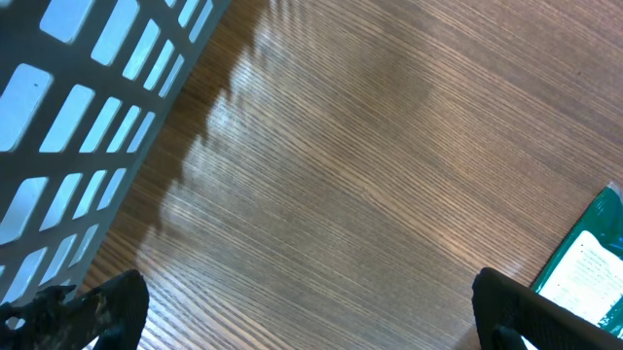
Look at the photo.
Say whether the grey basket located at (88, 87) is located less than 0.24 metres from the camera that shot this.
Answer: yes
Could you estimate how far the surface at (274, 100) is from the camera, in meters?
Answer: 0.234
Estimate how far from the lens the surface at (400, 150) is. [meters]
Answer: 0.238
